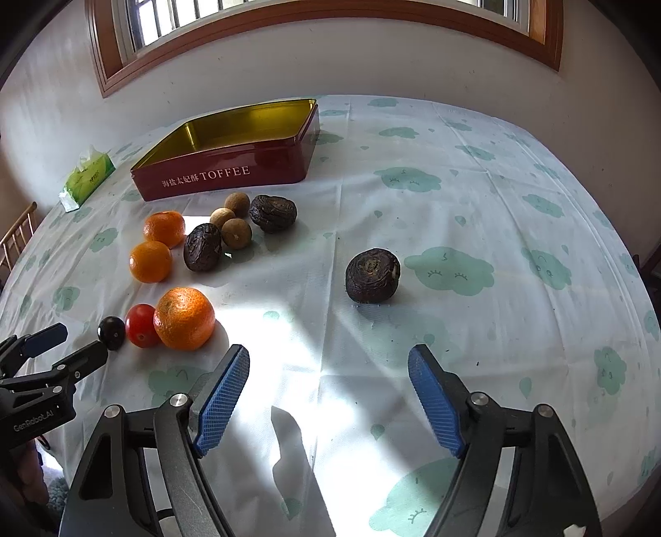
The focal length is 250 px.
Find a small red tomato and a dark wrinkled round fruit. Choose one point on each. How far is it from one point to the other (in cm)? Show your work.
Small red tomato: pixel (141, 332), depth: about 13.2 cm
Dark wrinkled round fruit: pixel (372, 273), depth: about 15.1 cm
Offset in the image plane: about 15.6 cm
Depth offset = 15.1 - 13.2 = 1.9 cm
Straight-line distance = sqrt(offset in the image plane^2 + depth offset^2) = sqrt(15.6^2 + 1.9^2) = 15.7 cm
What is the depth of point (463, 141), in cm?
31.9
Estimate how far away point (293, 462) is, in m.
0.107
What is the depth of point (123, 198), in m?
0.285
